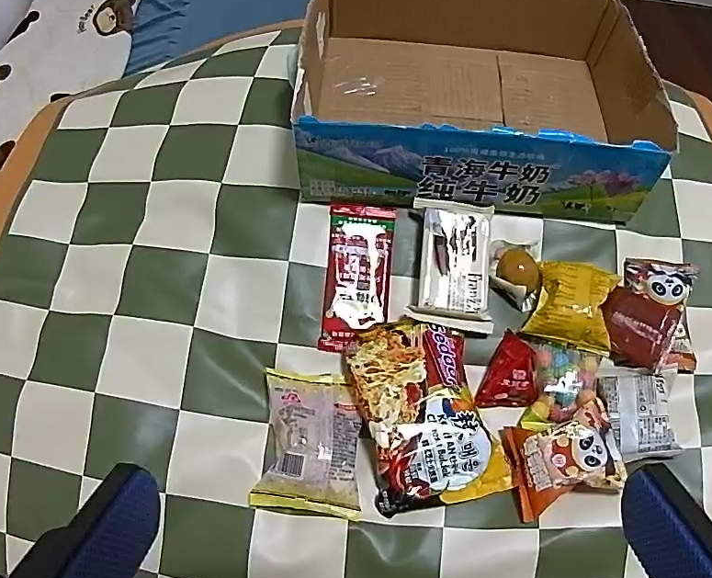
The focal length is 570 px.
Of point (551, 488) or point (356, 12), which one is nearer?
point (551, 488)

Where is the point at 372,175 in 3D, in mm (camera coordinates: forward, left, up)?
(478, -14, 98)

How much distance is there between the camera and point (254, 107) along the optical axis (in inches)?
22.37

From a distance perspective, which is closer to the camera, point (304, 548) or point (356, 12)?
point (304, 548)

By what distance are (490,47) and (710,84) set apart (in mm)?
1630

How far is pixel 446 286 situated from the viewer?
47.1cm

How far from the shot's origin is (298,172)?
481 mm

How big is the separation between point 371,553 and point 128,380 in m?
0.25

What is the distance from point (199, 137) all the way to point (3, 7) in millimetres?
1086

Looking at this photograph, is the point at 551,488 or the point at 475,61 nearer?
the point at 551,488

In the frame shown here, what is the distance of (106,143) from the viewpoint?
555 millimetres

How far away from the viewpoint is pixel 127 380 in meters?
0.45

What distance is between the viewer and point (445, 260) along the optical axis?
47.9 centimetres

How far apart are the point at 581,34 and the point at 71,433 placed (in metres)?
0.67

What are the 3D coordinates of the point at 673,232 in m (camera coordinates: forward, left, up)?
(0.513, -0.328, 0.059)

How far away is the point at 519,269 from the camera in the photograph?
1.553 ft

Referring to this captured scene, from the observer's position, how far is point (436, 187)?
0.48m

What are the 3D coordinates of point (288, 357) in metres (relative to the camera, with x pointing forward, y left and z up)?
(0.469, 0.056, -0.057)

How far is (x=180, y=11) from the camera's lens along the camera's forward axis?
1.21 m

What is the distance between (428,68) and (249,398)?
399 millimetres

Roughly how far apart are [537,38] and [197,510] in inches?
23.61
